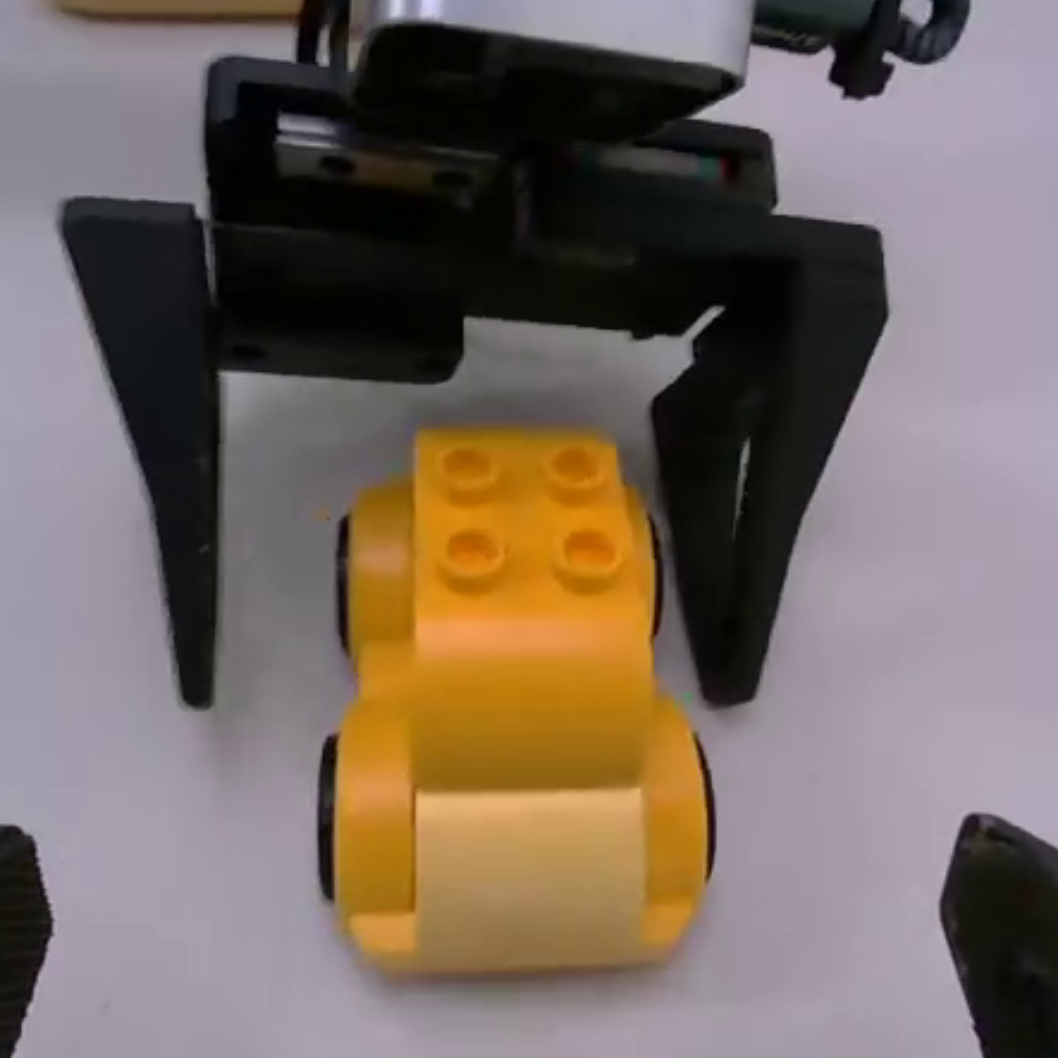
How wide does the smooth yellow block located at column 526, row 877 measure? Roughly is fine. approx. 3cm
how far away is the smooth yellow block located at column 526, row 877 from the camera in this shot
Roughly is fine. approx. 13cm
